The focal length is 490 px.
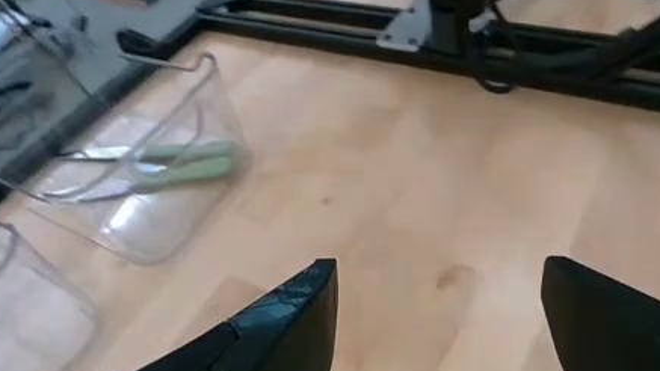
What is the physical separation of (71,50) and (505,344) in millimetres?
3017

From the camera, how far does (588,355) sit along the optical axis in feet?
0.260

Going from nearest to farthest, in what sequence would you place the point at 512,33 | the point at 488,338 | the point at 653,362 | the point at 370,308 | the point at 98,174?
1. the point at 653,362
2. the point at 488,338
3. the point at 370,308
4. the point at 512,33
5. the point at 98,174

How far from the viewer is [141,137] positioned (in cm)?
56.9

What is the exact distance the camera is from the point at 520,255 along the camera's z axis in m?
0.348

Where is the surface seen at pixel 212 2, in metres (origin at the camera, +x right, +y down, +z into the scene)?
(-0.162, -0.256, 0.716)

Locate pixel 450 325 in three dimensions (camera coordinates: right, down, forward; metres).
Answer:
(0.084, 0.097, 0.328)

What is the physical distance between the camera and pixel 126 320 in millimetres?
409

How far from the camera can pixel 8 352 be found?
42.1cm

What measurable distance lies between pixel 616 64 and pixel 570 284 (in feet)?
1.347

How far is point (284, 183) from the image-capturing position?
46.7 centimetres

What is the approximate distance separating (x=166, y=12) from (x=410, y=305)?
2865 mm

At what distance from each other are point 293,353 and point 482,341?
274 mm

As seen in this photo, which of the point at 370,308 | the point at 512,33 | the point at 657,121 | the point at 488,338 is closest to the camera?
the point at 488,338

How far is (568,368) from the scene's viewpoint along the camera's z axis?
88 millimetres

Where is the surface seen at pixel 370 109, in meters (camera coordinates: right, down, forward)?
(0.043, -0.078, 0.506)

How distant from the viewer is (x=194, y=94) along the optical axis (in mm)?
603

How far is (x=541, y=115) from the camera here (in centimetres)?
43.7

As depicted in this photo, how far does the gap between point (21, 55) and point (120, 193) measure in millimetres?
2797

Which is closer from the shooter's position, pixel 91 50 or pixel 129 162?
pixel 129 162

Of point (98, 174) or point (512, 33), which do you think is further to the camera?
point (98, 174)

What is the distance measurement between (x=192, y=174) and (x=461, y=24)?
30.2 cm

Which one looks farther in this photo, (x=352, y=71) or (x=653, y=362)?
(x=352, y=71)
